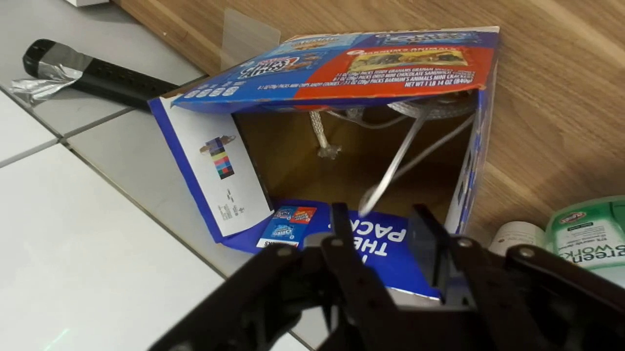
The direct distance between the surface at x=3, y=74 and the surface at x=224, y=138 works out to 32.7 cm.
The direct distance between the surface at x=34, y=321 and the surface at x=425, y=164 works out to 44.6 cm.
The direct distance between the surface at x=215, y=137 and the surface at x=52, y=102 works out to 26.3 cm.
